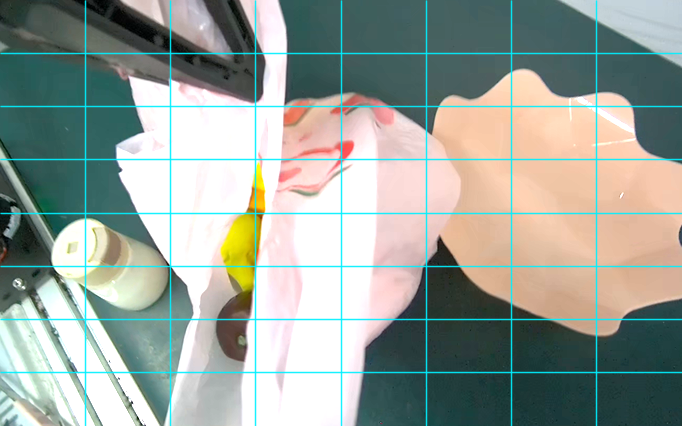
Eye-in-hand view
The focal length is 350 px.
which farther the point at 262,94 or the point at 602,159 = point at 602,159
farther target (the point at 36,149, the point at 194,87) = point at 36,149
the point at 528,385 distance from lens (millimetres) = 365
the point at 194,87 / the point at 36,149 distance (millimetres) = 489
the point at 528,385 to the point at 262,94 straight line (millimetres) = 365
